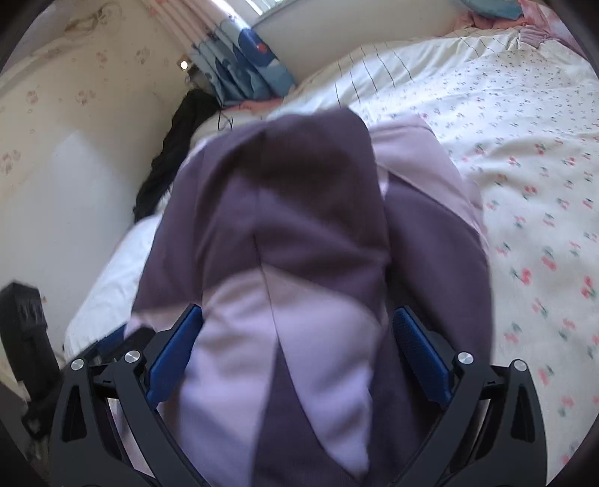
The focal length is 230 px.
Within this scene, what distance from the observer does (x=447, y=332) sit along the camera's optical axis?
0.078 metres

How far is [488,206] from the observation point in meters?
0.156

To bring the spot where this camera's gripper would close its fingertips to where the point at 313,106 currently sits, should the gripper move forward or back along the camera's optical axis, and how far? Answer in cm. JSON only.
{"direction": "forward", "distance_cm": 45.5}

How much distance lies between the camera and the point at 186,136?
857 mm

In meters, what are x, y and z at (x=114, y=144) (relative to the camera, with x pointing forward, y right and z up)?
(0.777, -0.880, 0.484)

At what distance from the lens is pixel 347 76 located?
0.559m

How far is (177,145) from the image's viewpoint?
83.0 centimetres

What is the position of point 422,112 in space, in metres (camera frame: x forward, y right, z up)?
(0.304, 0.214, 0.226)

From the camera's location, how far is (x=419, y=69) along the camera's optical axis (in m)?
0.419

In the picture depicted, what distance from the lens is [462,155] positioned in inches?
8.12

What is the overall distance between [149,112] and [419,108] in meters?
1.323

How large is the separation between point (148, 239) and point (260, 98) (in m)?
0.750

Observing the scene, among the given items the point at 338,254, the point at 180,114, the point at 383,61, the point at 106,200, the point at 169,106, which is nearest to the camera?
the point at 338,254

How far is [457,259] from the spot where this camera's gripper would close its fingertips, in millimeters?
90

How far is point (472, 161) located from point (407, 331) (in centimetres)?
22.3

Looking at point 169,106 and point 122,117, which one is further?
point 169,106

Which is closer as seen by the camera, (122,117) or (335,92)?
(335,92)

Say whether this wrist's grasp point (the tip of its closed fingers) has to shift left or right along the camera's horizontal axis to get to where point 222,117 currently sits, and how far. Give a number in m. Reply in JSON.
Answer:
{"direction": "left", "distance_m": 0.314}

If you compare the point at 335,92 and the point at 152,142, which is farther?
the point at 152,142

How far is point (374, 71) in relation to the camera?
0.490 metres

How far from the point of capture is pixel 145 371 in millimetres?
58

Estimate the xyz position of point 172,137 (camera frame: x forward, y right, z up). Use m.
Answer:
(0.872, -0.575, 0.495)

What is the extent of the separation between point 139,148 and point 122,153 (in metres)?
0.108

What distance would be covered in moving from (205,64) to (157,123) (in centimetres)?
47.5

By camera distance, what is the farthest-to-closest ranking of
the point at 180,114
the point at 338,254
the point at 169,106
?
the point at 169,106 > the point at 180,114 > the point at 338,254

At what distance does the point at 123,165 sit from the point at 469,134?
1.236 m

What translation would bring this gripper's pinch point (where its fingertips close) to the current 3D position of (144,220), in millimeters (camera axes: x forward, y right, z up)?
(595, -570, 127)
